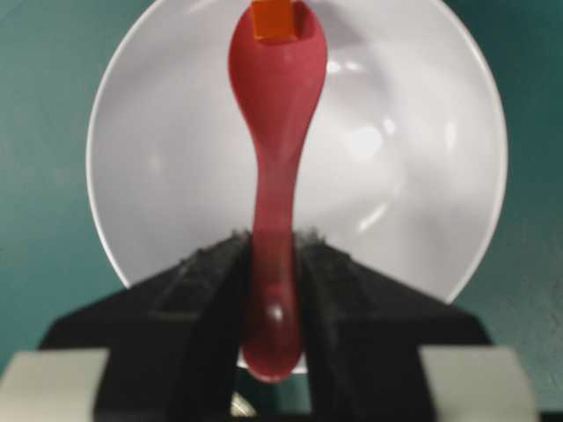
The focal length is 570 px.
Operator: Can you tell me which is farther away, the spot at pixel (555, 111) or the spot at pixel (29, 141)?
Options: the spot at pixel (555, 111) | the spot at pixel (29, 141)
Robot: the spot at pixel (29, 141)
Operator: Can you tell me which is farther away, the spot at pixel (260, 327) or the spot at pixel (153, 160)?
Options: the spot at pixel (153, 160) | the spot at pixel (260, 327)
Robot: the spot at pixel (153, 160)
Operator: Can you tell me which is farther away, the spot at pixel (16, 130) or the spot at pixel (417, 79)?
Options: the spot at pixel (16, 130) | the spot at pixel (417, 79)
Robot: the spot at pixel (16, 130)
